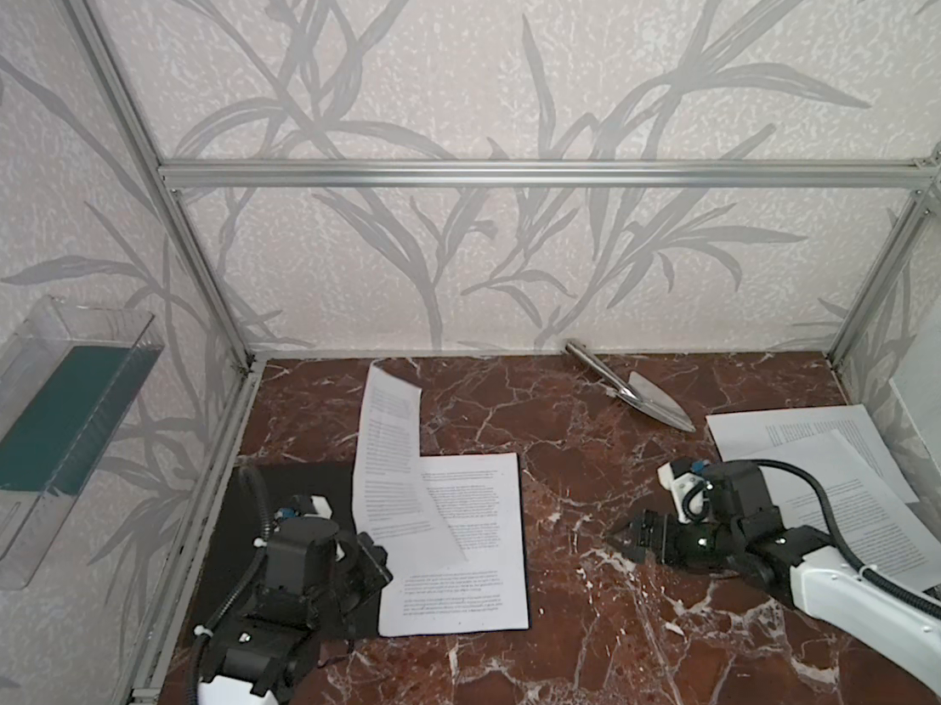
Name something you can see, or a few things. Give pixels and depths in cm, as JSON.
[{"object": "aluminium frame post", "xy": [226, 320], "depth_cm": 117.4}, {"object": "silver metal trowel", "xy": [642, 391], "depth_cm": 116.8}]
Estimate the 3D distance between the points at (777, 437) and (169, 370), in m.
1.052
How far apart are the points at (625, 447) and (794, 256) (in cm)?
45.8
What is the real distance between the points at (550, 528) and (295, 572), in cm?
49.2
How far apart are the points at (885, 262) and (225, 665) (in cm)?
115.8
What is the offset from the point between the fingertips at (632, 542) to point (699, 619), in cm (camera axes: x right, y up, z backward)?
10.3, -11.9, -3.1
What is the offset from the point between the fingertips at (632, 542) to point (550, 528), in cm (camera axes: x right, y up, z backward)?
-10.7, -0.5, -12.4
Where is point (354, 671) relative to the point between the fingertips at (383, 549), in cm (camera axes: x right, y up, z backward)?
-4.9, -17.6, -4.4
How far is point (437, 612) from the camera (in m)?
0.901
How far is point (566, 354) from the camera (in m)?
1.228
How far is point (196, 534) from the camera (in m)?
1.018
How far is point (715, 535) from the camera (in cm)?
75.8
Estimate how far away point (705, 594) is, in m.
0.931
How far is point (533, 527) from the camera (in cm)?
99.6
